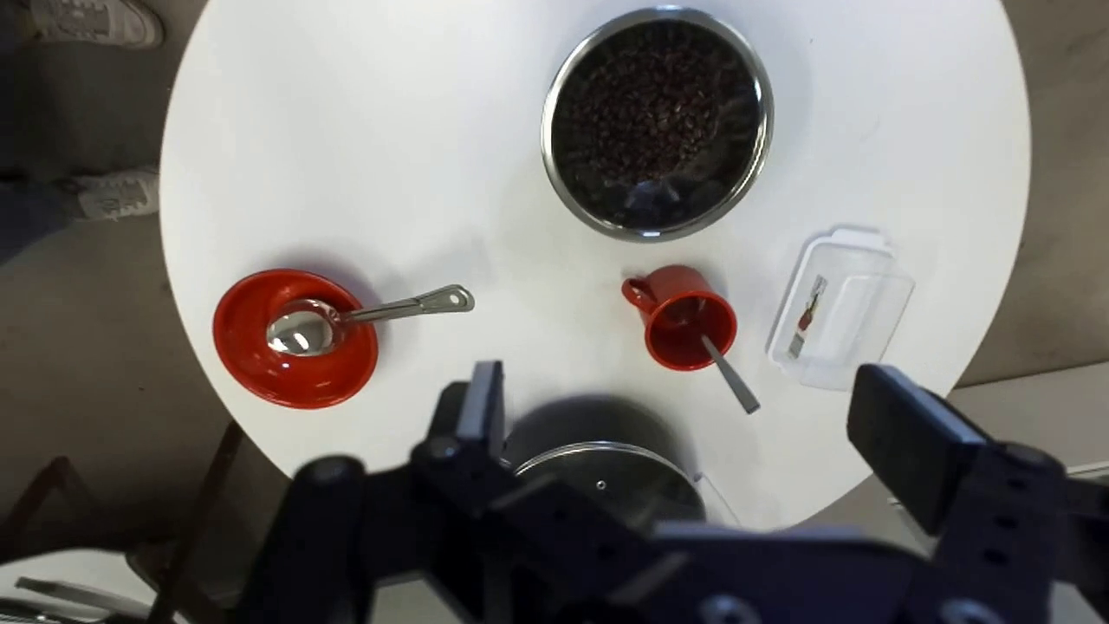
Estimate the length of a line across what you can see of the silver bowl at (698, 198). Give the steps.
True size ≈ 19.9 cm
Opposite edges: (542, 124), (772, 124)
Size in the image = 772 − 542 = 230 px
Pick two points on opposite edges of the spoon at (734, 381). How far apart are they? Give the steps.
True size ≈ 9.4 cm
Opposite edges: (704, 335), (754, 410)
Size in the image = √((754 − 704)² + (410 − 335)²) = 90 px
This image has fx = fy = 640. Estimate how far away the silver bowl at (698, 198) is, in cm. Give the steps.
Depth = focal length × true size / size in the image = 640 × 19.9 / 230 = 55.4 cm
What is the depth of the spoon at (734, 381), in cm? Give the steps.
Depth = focal length × true size / size in the image = 640 × 9.4 / 90 = 66.8 cm
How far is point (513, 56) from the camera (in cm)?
58.2
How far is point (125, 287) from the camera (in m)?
1.456
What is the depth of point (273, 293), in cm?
65.3
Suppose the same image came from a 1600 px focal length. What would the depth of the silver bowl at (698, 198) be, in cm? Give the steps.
Depth = focal length × true size / size in the image = 1600 × 19.9 / 230 = 138.4 cm
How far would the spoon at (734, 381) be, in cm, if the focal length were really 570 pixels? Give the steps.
Depth = focal length × true size / size in the image = 570 × 9.4 / 90 = 59.5 cm
